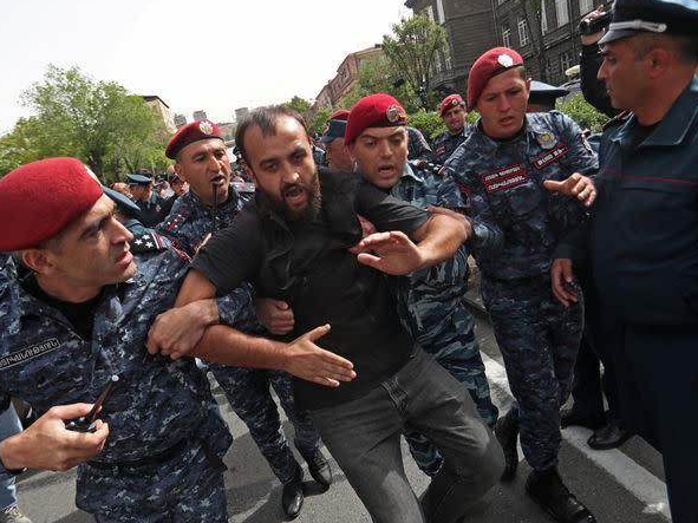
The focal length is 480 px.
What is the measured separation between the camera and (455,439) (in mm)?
1983

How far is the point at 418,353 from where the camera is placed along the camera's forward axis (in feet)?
7.14

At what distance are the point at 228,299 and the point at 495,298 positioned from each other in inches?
59.1

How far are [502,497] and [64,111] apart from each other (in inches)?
2218

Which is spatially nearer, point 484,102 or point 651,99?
point 651,99

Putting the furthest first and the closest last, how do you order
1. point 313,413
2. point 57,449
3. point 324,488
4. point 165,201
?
1. point 165,201
2. point 324,488
3. point 313,413
4. point 57,449

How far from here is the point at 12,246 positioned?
4.90ft

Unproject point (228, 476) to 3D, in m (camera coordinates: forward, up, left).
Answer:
(3.61, -1.66, 0.93)

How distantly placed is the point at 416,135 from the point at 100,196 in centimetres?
409

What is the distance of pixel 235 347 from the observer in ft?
5.76

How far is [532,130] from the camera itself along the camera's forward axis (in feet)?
8.45

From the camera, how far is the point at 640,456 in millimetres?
2857

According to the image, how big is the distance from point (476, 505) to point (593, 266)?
5.09 feet

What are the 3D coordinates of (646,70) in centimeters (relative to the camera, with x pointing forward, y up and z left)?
(168, 64, -100)

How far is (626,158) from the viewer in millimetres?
1833

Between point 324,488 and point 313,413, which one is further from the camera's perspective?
point 324,488

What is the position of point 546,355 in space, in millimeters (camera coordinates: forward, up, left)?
(2587, -507, -1050)

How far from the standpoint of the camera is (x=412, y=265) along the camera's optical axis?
1772 mm

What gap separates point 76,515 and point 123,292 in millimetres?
2734

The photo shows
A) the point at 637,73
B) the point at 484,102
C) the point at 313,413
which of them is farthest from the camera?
the point at 484,102

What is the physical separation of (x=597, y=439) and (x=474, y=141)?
78.8 inches

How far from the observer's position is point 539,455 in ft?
8.47

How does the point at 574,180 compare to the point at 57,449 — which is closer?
the point at 57,449
